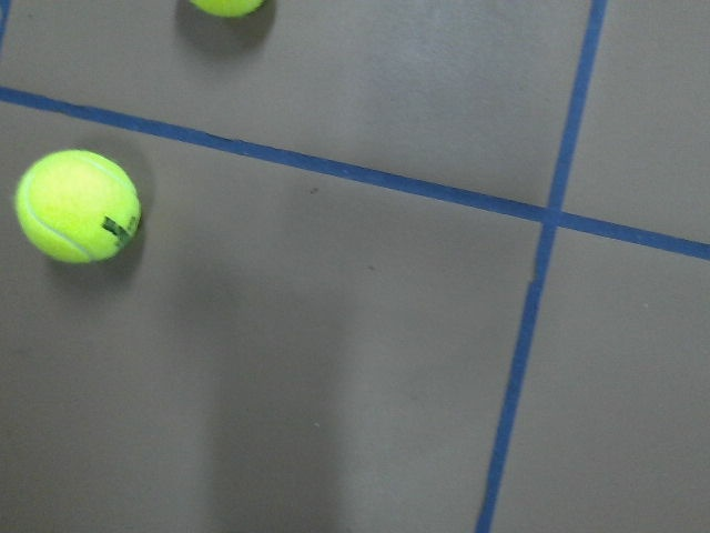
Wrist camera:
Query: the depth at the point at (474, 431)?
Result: It's roughly 346 mm from the lens.
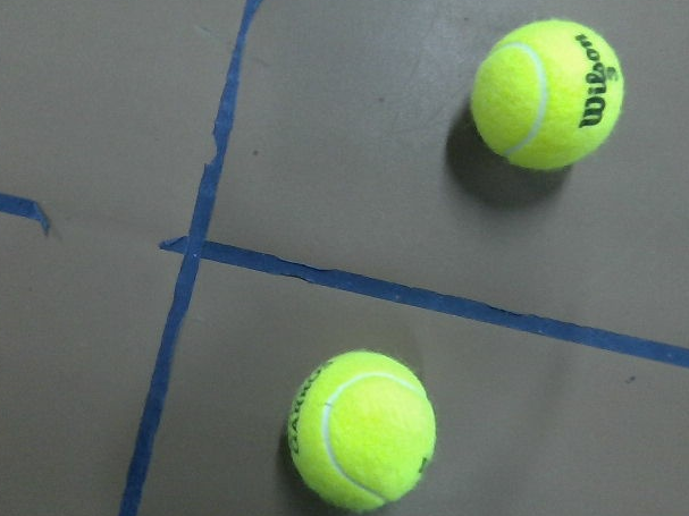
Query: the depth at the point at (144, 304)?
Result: It's roughly 288 mm from the lens.
